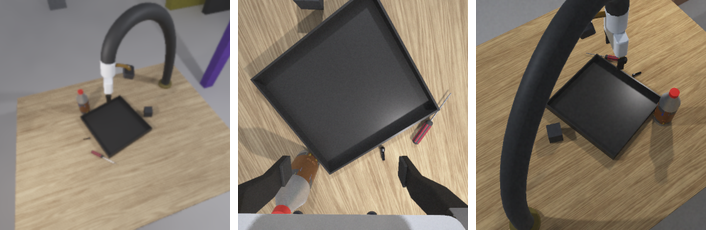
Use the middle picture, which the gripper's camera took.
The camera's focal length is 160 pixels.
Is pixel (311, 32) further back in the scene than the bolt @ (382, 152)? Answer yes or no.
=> no
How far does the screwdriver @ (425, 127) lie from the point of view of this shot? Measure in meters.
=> 0.386m
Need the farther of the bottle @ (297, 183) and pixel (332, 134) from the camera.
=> pixel (332, 134)
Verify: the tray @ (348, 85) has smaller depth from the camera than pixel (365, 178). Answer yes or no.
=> yes
